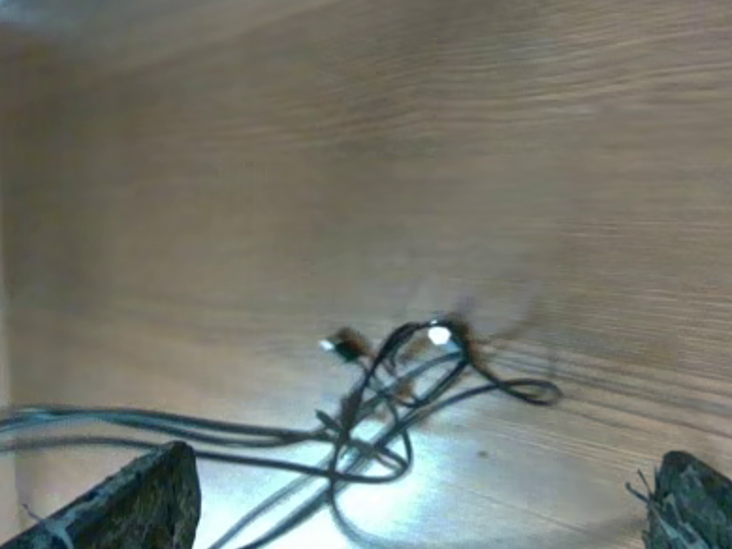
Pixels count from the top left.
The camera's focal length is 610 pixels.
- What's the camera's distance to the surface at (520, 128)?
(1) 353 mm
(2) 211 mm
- 1
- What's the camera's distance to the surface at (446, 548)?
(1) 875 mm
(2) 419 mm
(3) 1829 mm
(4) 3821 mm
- 2
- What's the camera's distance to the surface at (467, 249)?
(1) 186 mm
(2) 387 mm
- 2
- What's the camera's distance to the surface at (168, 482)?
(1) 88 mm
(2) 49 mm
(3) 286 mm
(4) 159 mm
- 1
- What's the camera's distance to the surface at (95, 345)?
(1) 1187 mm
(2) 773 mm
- 2
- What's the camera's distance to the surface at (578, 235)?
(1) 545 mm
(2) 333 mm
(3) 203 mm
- 2
